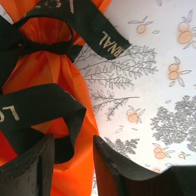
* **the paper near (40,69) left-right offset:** left: 0.026 m
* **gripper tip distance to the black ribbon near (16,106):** 0.057 m
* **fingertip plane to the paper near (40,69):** 0.039 m
